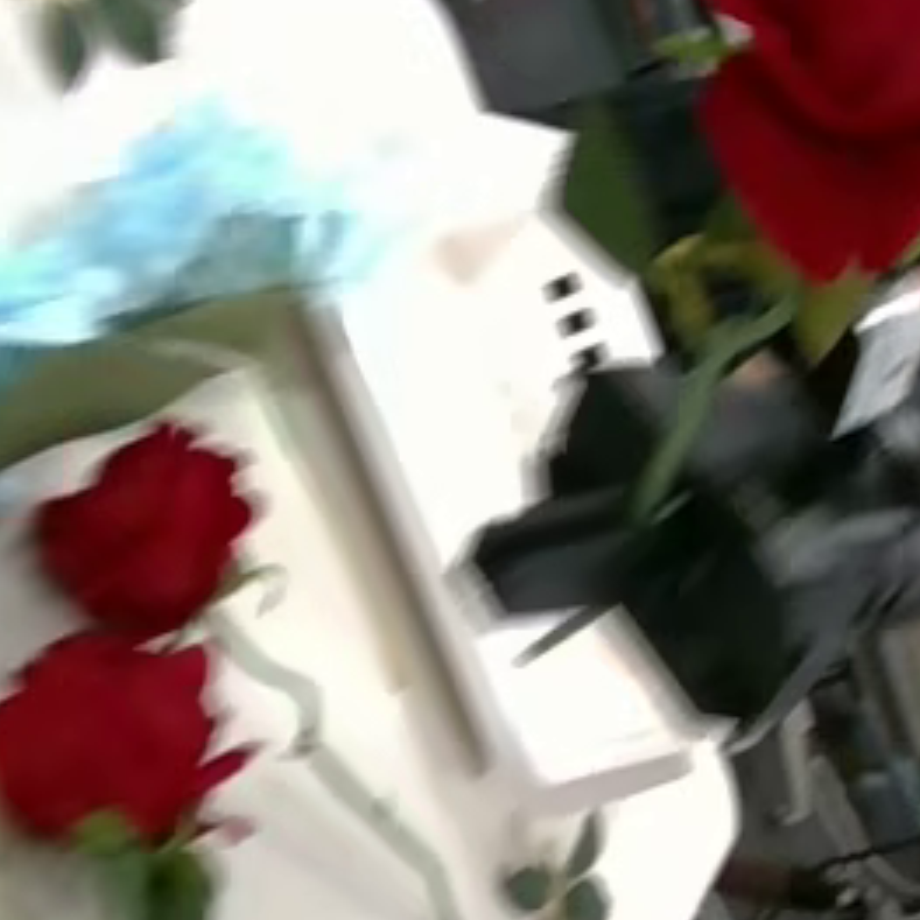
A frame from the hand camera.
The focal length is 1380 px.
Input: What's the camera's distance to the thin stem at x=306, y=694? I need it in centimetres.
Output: Depth: 62.0 centimetres.
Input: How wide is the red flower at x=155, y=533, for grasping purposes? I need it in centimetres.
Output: Just about 7.3 centimetres.
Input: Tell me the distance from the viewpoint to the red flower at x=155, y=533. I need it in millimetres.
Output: That's 485 millimetres.
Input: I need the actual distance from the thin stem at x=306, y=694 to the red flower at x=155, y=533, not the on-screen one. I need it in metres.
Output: They're about 0.152 metres apart.
